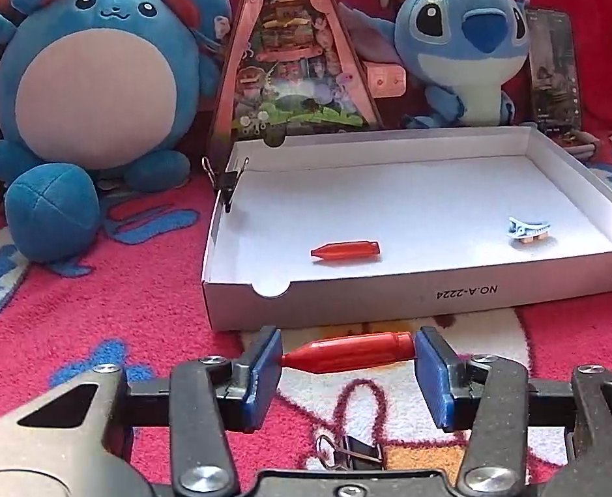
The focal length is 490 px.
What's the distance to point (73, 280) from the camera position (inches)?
12.6 in

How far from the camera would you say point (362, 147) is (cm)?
45.0 cm

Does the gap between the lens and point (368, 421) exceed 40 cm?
no

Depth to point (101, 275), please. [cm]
32.4 cm

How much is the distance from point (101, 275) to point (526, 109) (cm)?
49.1 cm

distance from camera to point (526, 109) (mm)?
525 mm

